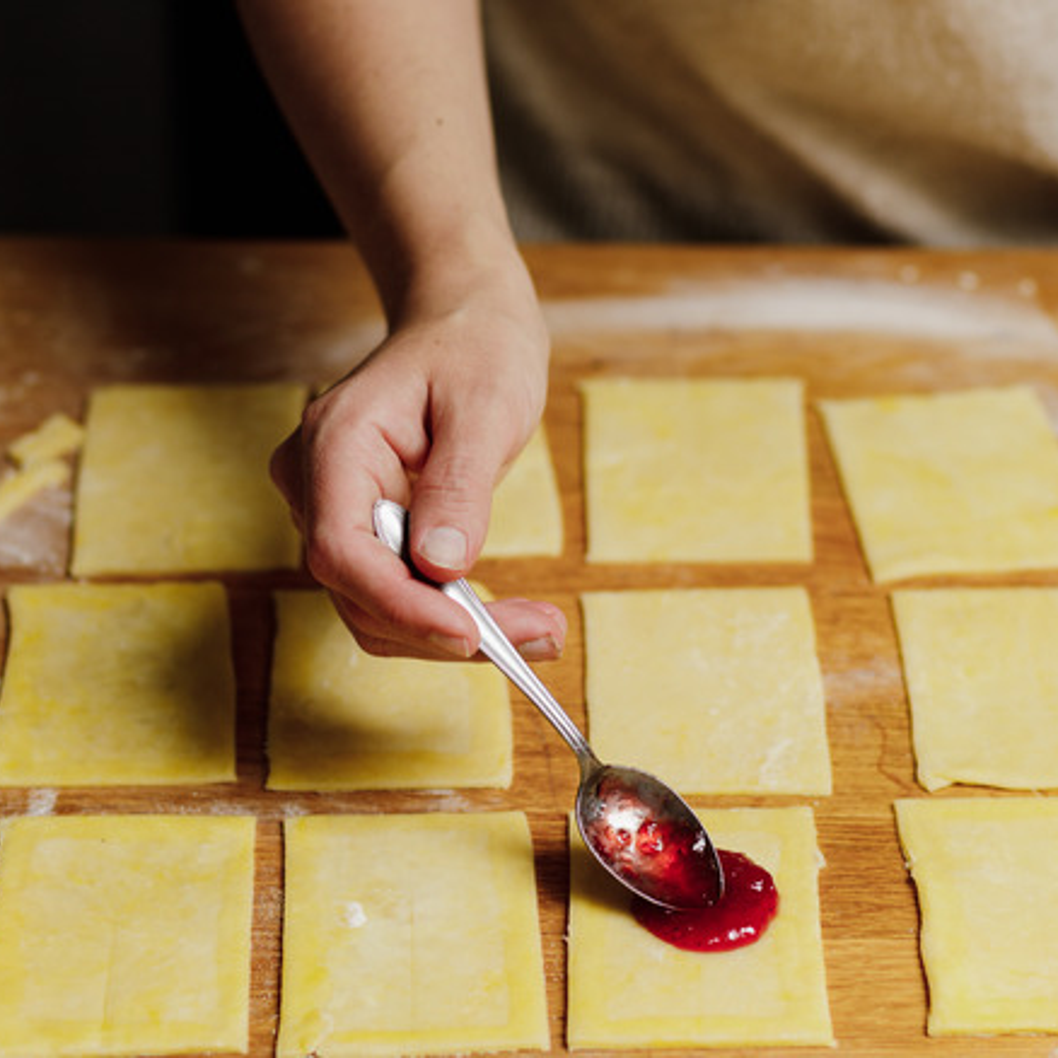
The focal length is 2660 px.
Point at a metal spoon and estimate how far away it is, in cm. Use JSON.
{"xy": [602, 791], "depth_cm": 77.1}
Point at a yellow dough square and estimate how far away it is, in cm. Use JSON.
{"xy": [1044, 916], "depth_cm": 75.7}
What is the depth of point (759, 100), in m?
1.002
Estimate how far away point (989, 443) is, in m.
0.934
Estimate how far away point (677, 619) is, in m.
0.856
